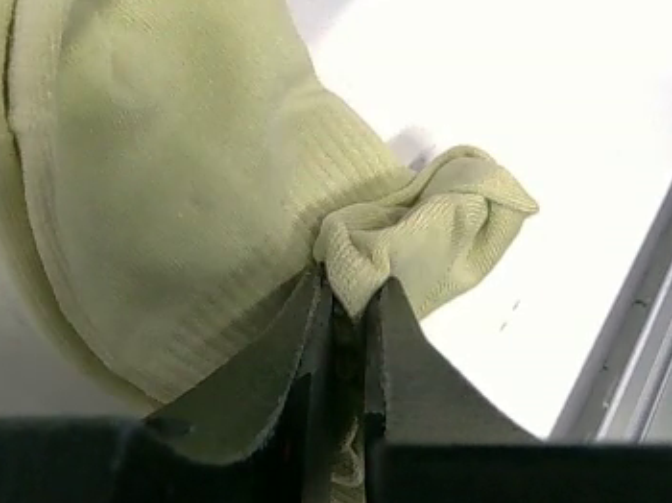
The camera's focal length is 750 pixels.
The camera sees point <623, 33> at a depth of 10.0 in.
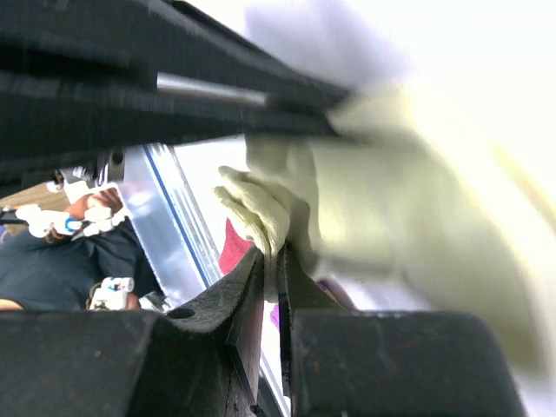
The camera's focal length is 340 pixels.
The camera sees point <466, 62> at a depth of 3.1 in.
